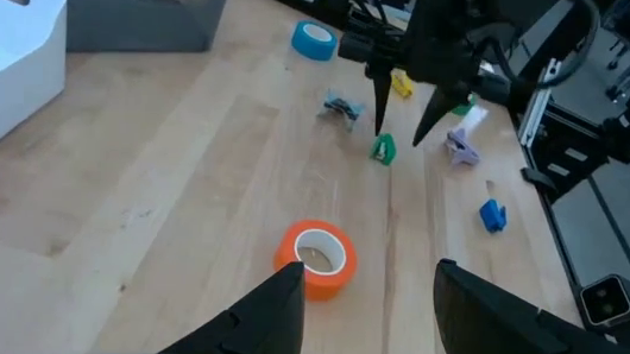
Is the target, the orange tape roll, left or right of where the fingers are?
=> Left.
